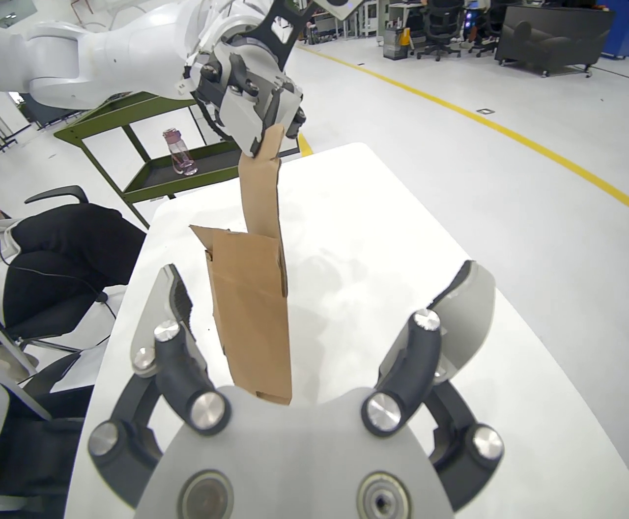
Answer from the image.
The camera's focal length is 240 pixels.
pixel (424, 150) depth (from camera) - 64.8 inches
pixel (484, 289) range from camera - 3.1 inches
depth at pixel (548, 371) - 9.2 inches
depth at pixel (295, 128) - 7.6 inches
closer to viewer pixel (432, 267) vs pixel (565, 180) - pixel (432, 267)
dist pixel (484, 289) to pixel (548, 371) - 11.0 inches
